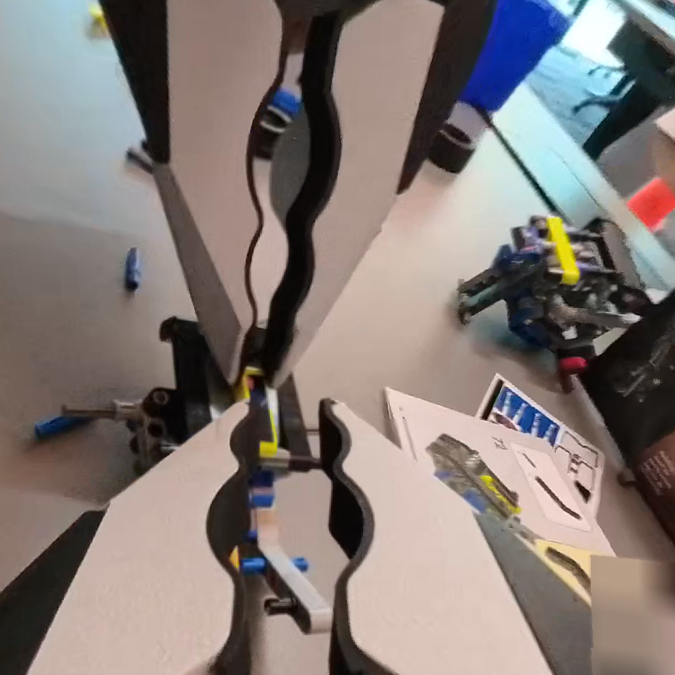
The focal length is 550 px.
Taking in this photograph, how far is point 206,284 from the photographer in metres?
0.149

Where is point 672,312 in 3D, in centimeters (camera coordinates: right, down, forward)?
(18.3, -0.9, 33.0)

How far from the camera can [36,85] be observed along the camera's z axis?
333 millimetres

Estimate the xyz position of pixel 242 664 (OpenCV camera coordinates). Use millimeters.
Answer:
(-13, 45, 67)

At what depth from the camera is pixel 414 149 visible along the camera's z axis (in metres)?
0.157

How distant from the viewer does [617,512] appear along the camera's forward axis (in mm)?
298

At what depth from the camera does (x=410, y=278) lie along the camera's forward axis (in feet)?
1.224

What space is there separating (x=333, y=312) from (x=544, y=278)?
123 millimetres

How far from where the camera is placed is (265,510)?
17.6 centimetres

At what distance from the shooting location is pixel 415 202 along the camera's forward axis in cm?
45.8

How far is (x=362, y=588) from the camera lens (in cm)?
7.4

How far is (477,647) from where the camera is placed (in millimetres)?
66

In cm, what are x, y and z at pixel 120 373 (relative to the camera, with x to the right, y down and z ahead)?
(-8.7, 1.5, 21.5)
